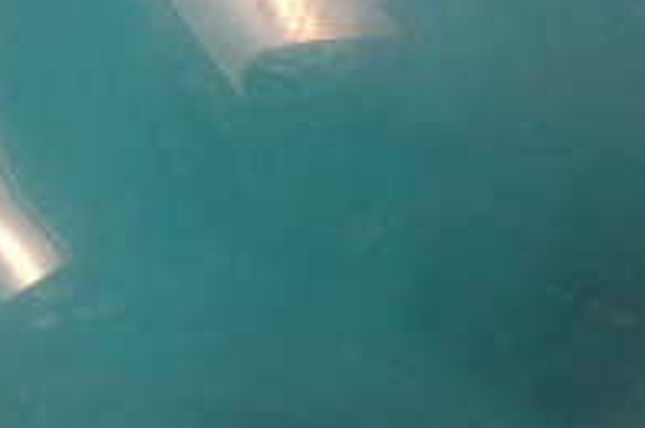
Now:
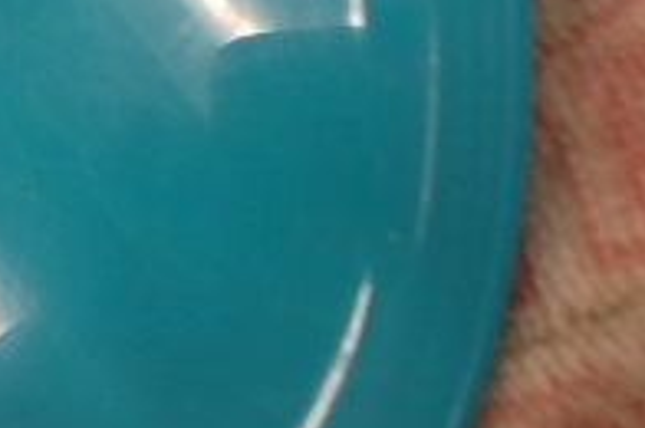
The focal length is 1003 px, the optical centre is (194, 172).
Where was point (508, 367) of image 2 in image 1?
out of view
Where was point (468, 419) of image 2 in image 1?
out of view
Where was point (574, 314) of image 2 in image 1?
out of view
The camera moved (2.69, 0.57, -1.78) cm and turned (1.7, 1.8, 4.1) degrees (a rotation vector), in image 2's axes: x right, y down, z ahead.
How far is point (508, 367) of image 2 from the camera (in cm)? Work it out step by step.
In image 1: out of view, so can't triangulate
Estimated depth ≈ 7.8 cm
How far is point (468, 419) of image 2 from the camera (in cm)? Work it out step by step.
In image 1: out of view, so can't triangulate
Estimated depth ≈ 7.9 cm
